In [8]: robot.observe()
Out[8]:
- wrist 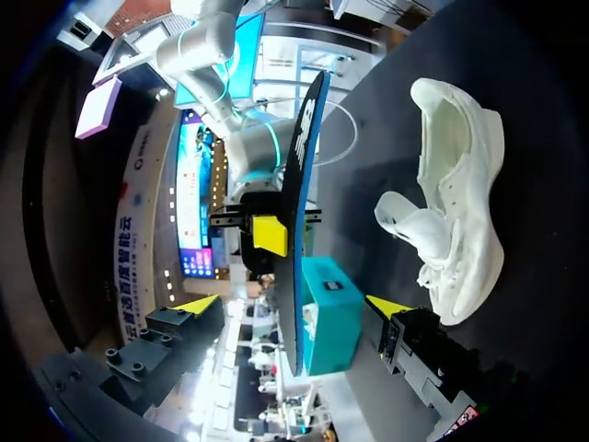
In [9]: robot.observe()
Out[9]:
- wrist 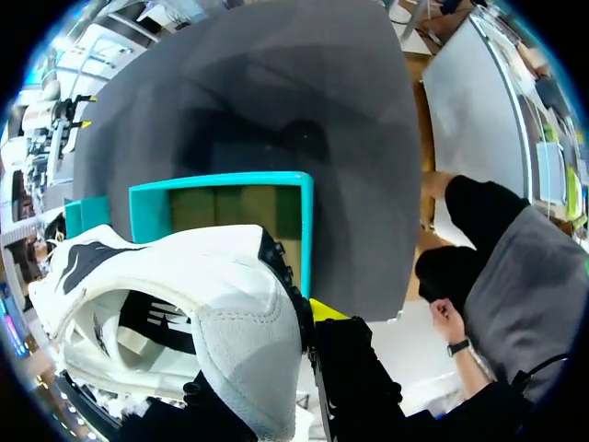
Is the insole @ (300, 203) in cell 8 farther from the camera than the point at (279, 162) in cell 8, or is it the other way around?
The point at (279, 162) in cell 8 sits farther back.

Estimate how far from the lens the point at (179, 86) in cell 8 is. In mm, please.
Close to 1100mm.

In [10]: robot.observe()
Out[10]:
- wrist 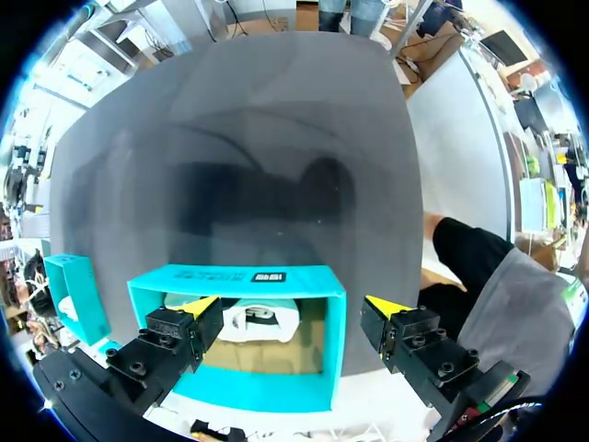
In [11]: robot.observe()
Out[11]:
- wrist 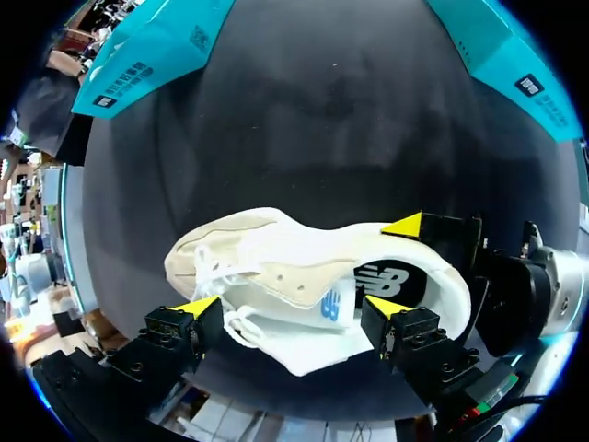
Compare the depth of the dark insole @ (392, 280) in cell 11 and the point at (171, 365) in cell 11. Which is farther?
the dark insole @ (392, 280) in cell 11

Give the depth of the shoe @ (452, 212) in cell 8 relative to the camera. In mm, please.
Depth: 128mm.

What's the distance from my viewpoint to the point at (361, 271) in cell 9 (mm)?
Roughly 398mm.

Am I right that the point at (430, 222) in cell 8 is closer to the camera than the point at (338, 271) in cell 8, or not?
Yes.

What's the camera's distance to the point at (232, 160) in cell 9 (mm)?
The point at (232, 160) in cell 9 sits about 399mm away.

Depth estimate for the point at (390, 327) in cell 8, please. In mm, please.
About 69mm from the camera.

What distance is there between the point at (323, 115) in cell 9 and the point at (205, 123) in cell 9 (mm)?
Looks like 279mm.

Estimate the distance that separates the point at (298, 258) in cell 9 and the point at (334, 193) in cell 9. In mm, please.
About 153mm.

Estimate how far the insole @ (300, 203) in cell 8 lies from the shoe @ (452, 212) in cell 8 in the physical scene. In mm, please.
It comes to 136mm.

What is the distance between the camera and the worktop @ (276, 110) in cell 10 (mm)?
It's about 368mm away.

